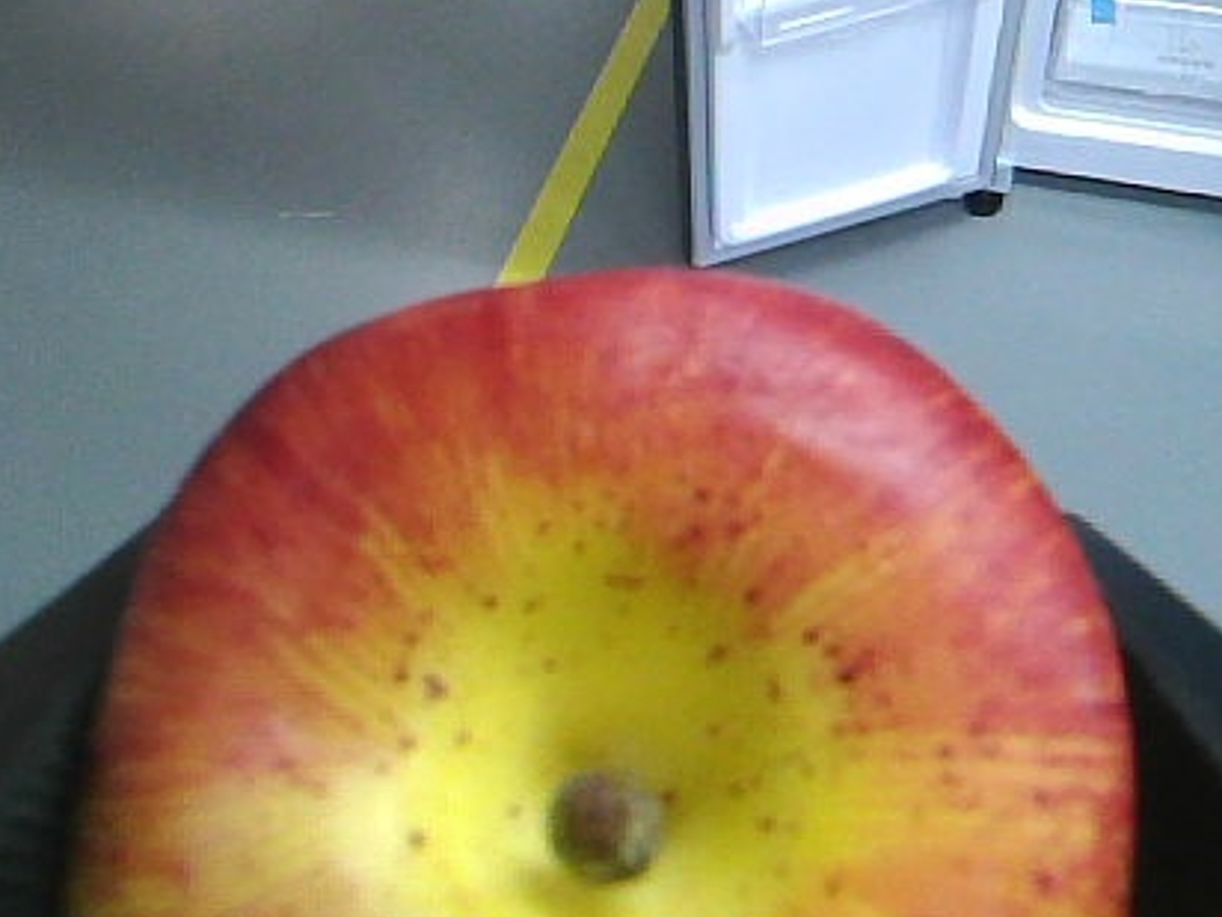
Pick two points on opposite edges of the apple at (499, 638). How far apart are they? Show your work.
Physical size ≈ 5.9 cm
Edges: (120, 638), (1113, 638)
Size in the image = 1113 − 120 = 993 px
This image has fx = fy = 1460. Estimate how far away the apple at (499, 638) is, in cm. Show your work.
Distance from the camera = focal length × physical size ÷ size in the image = 1460 × 5.9 ÷ 993 = 8.7 cm
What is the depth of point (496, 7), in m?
2.144
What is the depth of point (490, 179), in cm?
187.9
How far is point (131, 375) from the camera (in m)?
1.681
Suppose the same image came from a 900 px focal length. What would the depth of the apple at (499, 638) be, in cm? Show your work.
Distance from the camera = focal length × physical size ÷ size in the image = 900 × 5.9 ÷ 993 = 5.3 cm
